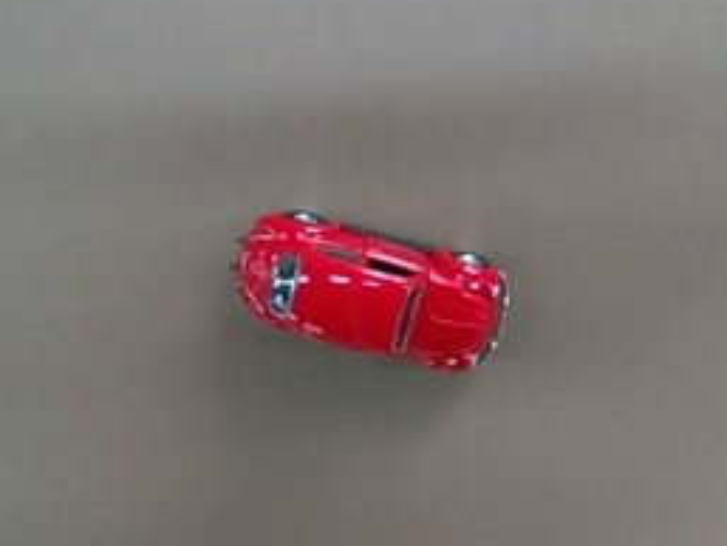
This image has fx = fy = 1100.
real distance point x=586, y=253 to point x=66, y=403 (metres) = 0.23
the red beetle toy near x=371, y=289 observed depth (metres) = 0.41
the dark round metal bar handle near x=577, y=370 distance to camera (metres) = not in the image
